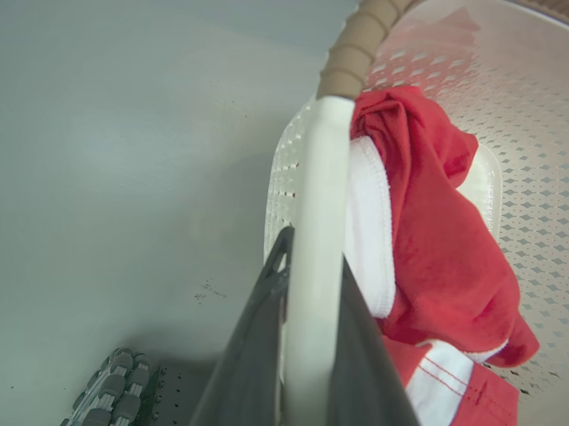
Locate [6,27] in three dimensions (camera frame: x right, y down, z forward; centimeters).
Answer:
(-26.3, -17.6, 27.8)

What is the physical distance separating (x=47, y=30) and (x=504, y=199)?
47.4 cm

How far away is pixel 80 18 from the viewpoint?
11.59 inches

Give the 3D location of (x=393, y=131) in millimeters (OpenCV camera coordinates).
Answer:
(50, -37, 131)

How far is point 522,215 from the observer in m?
0.258

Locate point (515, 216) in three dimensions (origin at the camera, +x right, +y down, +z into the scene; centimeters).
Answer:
(22.4, 0.3, 26.2)

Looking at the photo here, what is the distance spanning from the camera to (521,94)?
0.617ft

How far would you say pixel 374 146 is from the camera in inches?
5.14

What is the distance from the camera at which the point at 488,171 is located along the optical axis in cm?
27.4

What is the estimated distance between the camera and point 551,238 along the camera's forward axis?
0.786ft

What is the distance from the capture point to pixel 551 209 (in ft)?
0.783

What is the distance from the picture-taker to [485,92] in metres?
0.194

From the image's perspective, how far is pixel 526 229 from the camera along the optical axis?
25.5cm
